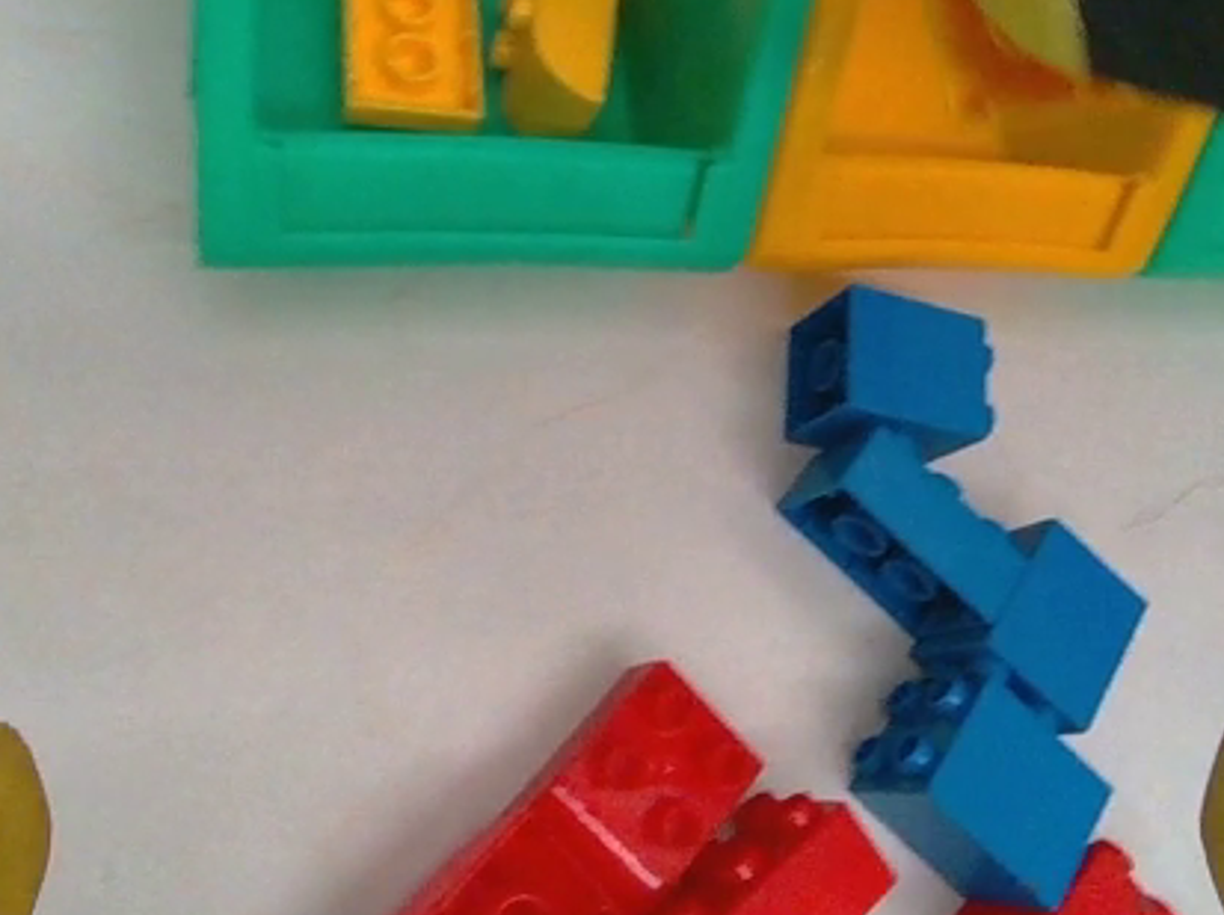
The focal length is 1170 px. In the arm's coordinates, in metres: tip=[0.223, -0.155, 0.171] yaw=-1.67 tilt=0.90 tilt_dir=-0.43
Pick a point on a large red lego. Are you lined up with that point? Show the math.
Large red lego: pixel (775, 889)
Going straight down, the gripper lands at: (322, 808)
Gap right in the image ≈ 0.082 m
Gap up in the image ≈ -0.015 m
Image right, in the arm's axes = (cos(yaw), sin(yaw)) = (cos(-1.67), sin(-1.67)) = (-0.099, -0.995)
Image up, in the arm's axes = (-sin(yaw), cos(yaw)) = (0.995, -0.099)
Move = gap right · image right + gap up · image up = 0.082 · (-0.099, -0.995) + (-0.015) · (0.995, -0.099) = (-0.023, -0.080) m
Target = tip + move = (0.223, -0.155) + (-0.023, -0.080) = (0.200, -0.235) m
Distance to move = √((-0.023)² + (-0.080)²) = 0.083 m
Lined up (within 0.02 m)? 0.083 ≥ 0.02, so no
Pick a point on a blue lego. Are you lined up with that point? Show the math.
Blue lego: pixel (875, 356)
Going straight down, the gripper lands at: (322, 808)
Gap right in the image ≈ 0.114 m
Gap up in the image ≈ 0.098 m
Image right, in the arm's axes = (cos(yaw), sin(yaw)) = (cos(-1.67), sin(-1.67)) = (-0.099, -0.995)
Image up, in the arm's axes = (-sin(yaw), cos(yaw)) = (0.995, -0.099)
Move = gap right · image right + gap up · image up = 0.114 · (-0.099, -0.995) + 0.098 · (0.995, -0.099) = (0.086, -0.123) m
Target = tip + move = (0.223, -0.155) + (0.086, -0.123) = (0.309, -0.278) m
Distance to move = √(0.086² + (-0.123)²) = 0.150 m
Lined up (within 0.02 m)? 0.150 ≥ 0.02, so no
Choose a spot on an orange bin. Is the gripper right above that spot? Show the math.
Orange bin: pixel (914, 105)
Going straight down, the gripper lands at: (322, 808)
Gap right in the image ≈ 0.154 m
Gap up in the image ≈ 0.192 m
Image right, in the arm's axes = (cos(yaw), sin(yaw)) = (cos(-1.67), sin(-1.67)) = (-0.099, -0.995)
Image up, in the arm's axes = (-sin(yaw), cos(yaw)) = (0.995, -0.099)
Move = gap right · image right + gap up · image up = 0.154 · (-0.099, -0.995) + 0.192 · (0.995, -0.099) = (0.176, -0.172) m
Target = tip + move = (0.223, -0.155) + (0.176, -0.172) = (0.399, -0.327) m
Distance to move = √(0.176² + (-0.172)²) = 0.246 m
Lined up (within 0.02 m)? 0.246 ≥ 0.02, so no
